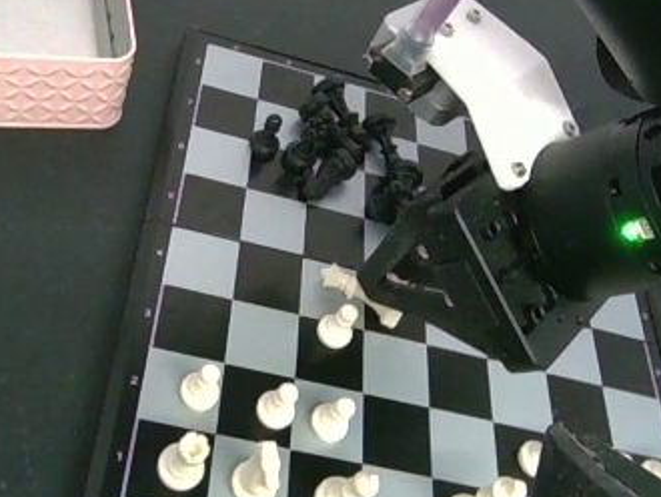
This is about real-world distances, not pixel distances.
As the crow flies, the spot at x=191, y=5 to the spot at x=513, y=57 is 0.249 m.
Measured point to point, the spot at x=387, y=25 and the spot at x=47, y=5 are 0.236 m apart.
The spot at x=513, y=57 appears at a camera distance of 0.291 m.
The camera is separated from the spot at x=575, y=153 by 0.266 m.
The range from the camera to the spot at x=47, y=5 is 0.424 m.
Of the spot at x=197, y=325 and the spot at x=533, y=289, the one nearer the lens is the spot at x=533, y=289.
From the lens, the spot at x=387, y=25 is about 0.284 m away.
The range from the camera to the spot at x=191, y=5 is 0.471 m.
